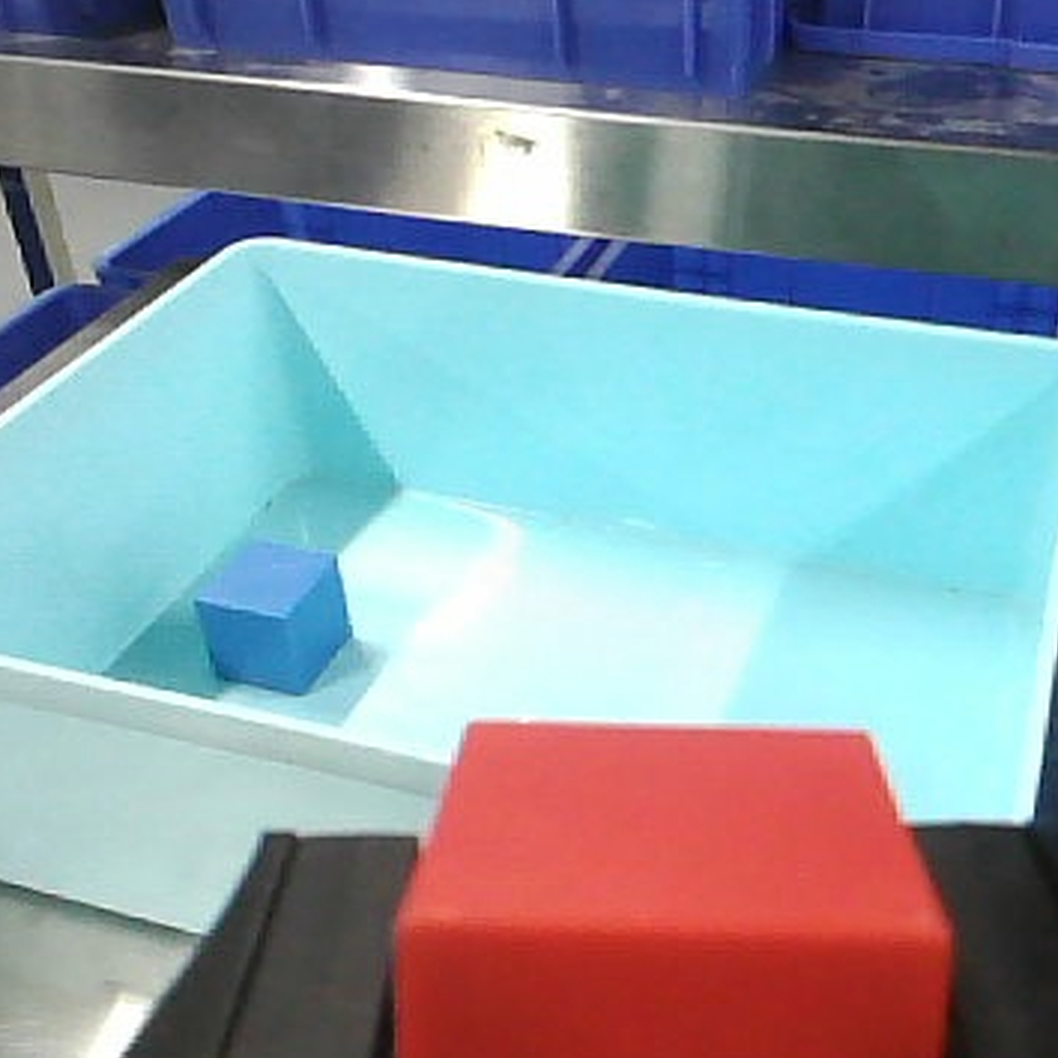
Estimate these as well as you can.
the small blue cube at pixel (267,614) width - 0.05 m
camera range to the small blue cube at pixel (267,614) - 0.47 m
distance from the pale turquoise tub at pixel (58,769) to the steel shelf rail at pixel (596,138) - 0.39 m
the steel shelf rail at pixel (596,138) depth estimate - 0.67 m
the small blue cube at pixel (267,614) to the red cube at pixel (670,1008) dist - 0.41 m
